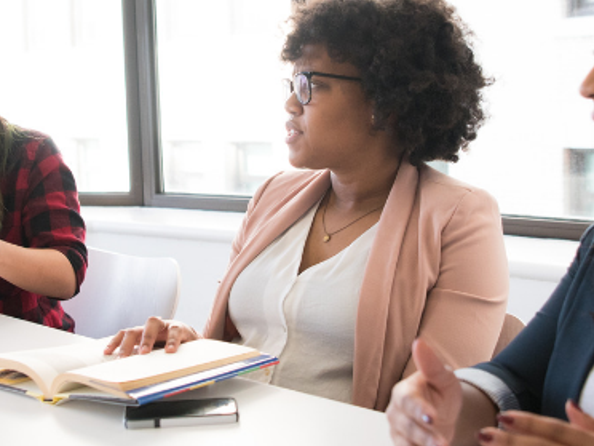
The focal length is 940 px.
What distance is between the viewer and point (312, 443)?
1.21 meters

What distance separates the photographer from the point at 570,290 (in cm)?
134

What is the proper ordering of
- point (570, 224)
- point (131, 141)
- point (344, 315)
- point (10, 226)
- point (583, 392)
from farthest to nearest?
point (131, 141)
point (570, 224)
point (10, 226)
point (344, 315)
point (583, 392)

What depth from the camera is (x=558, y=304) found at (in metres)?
1.35

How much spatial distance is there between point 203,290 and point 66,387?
7.03 feet

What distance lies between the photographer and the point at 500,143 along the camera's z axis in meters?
3.21

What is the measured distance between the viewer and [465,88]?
2.03 m

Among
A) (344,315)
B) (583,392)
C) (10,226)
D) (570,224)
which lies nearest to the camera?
(583,392)

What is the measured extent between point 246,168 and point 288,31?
1.94 meters

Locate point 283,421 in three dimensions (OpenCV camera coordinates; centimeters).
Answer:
(-2, 27, 130)

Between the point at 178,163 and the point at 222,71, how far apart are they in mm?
476

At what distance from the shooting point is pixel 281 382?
1849mm

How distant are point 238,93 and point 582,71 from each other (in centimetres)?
156

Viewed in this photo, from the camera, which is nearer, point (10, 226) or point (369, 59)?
point (369, 59)

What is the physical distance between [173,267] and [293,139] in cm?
41

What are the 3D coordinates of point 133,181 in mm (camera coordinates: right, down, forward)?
(-755, -192, 4279)

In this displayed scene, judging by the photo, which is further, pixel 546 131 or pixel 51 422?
pixel 546 131

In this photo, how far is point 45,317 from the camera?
7.55ft

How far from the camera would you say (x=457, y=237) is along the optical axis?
5.83 feet

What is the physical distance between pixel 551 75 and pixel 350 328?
161 cm

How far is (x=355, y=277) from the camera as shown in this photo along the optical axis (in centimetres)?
183

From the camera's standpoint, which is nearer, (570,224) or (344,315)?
(344,315)

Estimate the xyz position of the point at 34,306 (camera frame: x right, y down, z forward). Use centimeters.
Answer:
(-66, 21, 233)
